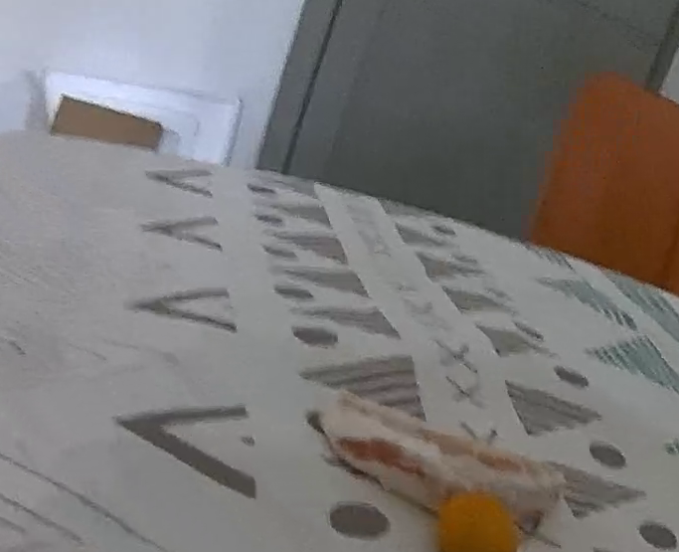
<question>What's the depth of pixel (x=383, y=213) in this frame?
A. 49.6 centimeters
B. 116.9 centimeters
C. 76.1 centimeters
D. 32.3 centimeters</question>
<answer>A.</answer>
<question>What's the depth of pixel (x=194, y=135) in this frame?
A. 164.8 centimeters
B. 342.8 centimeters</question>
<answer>A.</answer>
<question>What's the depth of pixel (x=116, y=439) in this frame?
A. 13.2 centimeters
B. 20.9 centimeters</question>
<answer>B.</answer>
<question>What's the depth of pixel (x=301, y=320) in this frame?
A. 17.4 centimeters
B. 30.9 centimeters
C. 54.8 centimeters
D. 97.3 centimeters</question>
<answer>B.</answer>
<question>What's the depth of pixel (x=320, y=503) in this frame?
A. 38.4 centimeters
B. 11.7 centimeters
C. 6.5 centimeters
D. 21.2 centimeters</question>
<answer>D.</answer>
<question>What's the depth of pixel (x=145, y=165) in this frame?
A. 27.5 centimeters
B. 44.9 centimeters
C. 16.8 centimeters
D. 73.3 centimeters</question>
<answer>B.</answer>
